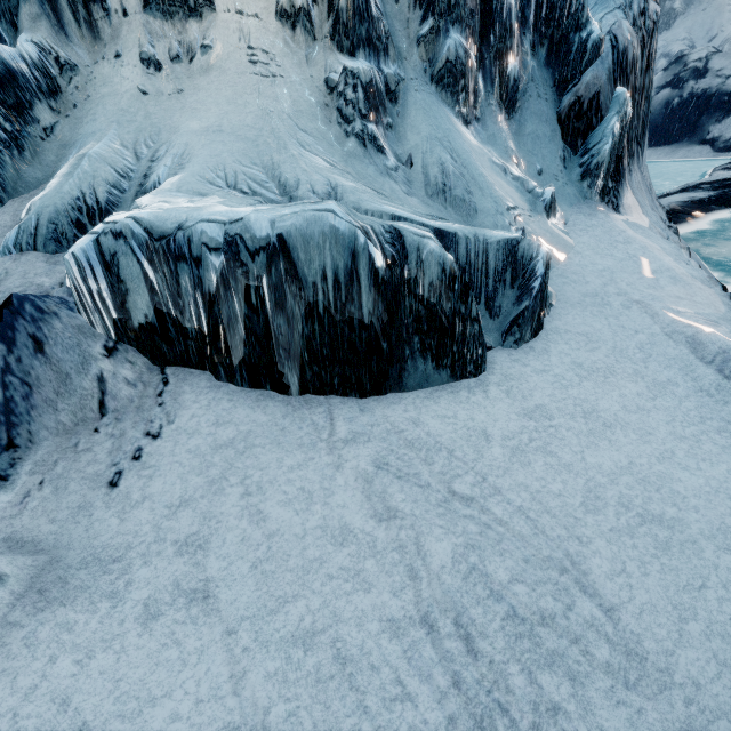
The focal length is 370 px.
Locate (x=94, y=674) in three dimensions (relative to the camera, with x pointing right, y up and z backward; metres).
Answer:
(-1.33, -1.52, -1.80)

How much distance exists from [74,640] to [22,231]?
3428mm

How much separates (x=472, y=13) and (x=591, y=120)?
10.0 ft

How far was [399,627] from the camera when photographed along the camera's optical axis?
6.82ft

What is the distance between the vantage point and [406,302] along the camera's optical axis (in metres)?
2.95

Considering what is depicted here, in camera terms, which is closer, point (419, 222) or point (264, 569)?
point (264, 569)

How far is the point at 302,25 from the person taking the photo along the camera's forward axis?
16.2ft

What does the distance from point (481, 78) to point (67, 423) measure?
7.79m

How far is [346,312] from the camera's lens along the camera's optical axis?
2.74m

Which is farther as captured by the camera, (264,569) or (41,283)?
(41,283)

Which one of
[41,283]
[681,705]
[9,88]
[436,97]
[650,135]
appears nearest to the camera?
[681,705]

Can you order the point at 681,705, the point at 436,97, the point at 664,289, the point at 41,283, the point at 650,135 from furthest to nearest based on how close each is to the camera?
the point at 650,135, the point at 436,97, the point at 664,289, the point at 41,283, the point at 681,705

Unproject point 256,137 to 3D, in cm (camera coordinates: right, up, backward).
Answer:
(-128, 267, -429)

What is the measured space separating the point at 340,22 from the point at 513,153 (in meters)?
3.53

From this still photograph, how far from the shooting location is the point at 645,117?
9.06 metres

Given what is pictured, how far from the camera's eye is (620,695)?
6.58 feet

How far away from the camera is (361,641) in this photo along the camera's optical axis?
2.02 m

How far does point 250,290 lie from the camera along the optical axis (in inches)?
101

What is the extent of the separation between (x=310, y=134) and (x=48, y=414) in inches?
162

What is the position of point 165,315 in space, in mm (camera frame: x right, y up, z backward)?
(-1539, 382, -2807)

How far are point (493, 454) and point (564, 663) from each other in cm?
132

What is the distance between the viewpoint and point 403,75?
5539 millimetres

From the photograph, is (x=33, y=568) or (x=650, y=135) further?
(x=650, y=135)
